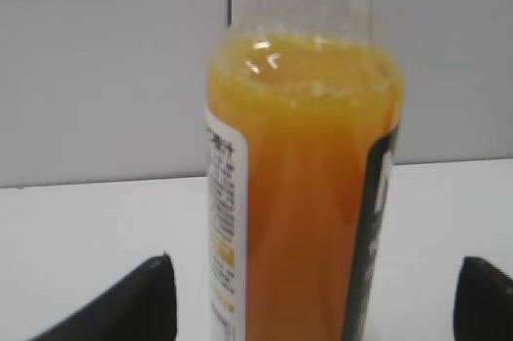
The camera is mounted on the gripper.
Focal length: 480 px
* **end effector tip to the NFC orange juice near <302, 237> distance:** 1.3 centimeters.
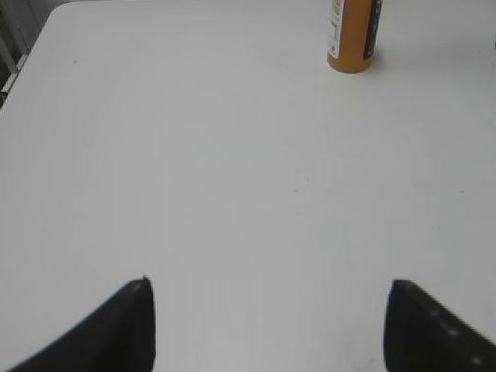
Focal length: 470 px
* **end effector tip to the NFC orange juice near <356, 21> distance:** 43.0 centimeters.
